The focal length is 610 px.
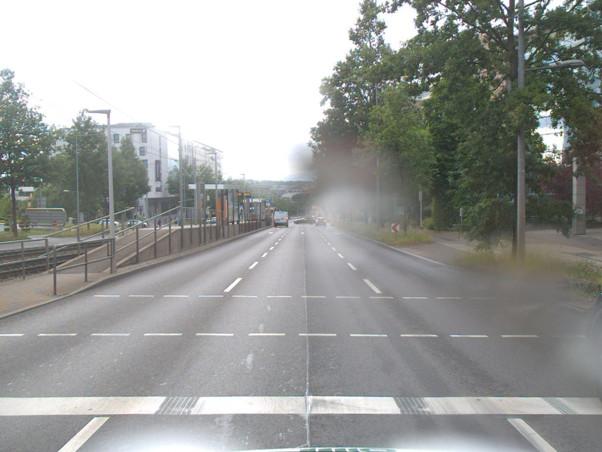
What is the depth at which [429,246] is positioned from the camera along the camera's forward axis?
33953 millimetres

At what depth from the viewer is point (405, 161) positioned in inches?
1457

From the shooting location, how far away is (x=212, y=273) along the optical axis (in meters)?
17.4

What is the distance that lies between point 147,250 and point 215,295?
345 inches

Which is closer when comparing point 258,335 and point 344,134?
point 258,335

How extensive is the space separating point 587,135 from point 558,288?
4.14 metres

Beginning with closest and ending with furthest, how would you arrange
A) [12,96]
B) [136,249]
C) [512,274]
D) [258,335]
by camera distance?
[258,335] < [512,274] < [136,249] < [12,96]

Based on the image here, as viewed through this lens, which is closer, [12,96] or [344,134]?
[344,134]

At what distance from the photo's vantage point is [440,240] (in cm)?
3880

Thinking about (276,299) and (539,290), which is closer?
(276,299)

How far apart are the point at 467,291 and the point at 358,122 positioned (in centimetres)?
3222

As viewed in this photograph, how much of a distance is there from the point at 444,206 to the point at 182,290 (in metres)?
41.5

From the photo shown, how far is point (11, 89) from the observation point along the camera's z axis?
5412 centimetres

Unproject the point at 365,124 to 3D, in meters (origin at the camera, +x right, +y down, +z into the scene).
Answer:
(4.83, -7.21, 45.08)

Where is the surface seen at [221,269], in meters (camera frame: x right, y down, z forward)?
(-2.44, 1.27, 18.60)

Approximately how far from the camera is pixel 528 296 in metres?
12.5

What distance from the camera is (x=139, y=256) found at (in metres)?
19.4

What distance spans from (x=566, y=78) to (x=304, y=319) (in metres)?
12.9

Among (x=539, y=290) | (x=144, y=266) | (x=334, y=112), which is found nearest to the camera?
(x=539, y=290)

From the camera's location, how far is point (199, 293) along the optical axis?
507 inches

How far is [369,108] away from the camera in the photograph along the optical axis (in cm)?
4594

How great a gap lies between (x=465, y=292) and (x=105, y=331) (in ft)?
26.2

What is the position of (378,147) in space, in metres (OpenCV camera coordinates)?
(4.82, -4.67, 37.62)
